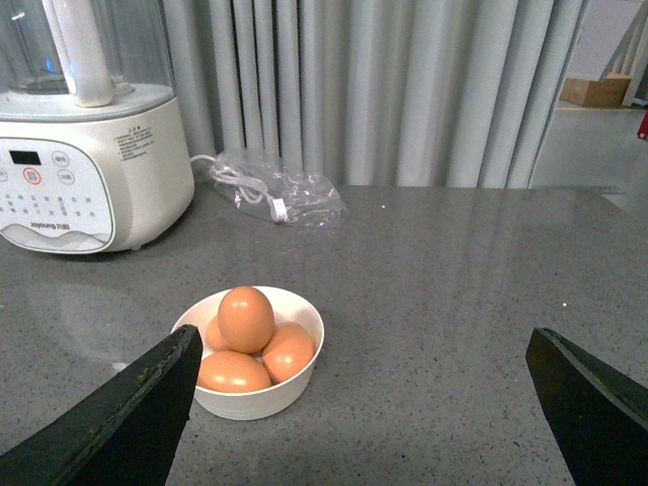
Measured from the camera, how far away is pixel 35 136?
392 millimetres

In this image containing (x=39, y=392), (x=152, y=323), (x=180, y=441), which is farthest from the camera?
(x=152, y=323)

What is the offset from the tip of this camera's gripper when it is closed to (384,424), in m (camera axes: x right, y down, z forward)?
(0.036, 0.108, 0.197)

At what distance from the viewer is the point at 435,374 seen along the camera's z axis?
0.34 meters

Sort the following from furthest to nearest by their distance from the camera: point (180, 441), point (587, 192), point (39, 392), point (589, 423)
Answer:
point (587, 192) → point (39, 392) → point (180, 441) → point (589, 423)

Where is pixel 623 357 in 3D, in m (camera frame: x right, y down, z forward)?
(0.266, 0.098, 0.355)

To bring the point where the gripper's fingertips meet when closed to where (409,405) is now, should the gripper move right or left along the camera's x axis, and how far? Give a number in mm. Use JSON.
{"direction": "right", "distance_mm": 58}

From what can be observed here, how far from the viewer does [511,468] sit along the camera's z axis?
0.879ft

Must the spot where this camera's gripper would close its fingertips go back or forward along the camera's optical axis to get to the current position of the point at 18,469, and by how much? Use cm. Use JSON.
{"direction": "back", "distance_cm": 4.3}

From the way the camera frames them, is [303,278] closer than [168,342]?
No

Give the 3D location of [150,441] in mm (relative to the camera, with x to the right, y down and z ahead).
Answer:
(-34, 38, 79)

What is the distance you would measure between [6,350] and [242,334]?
232mm

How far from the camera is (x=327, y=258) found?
50.2 cm

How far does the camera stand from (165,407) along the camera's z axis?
0.08m

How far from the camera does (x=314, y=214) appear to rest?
581 millimetres

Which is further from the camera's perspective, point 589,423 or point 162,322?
point 162,322

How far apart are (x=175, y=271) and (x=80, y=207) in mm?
121

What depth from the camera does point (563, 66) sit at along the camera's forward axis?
591 mm

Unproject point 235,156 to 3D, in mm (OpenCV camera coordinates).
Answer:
(-148, -153, 672)

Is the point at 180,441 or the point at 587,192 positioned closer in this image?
the point at 180,441

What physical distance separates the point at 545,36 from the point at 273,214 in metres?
0.47

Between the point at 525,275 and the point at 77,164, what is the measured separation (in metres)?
0.51

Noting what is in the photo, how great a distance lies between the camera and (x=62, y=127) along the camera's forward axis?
1.287 feet

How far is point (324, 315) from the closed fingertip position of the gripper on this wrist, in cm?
31.0

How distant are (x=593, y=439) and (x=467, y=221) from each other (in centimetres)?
54.6

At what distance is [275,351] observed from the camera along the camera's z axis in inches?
12.22
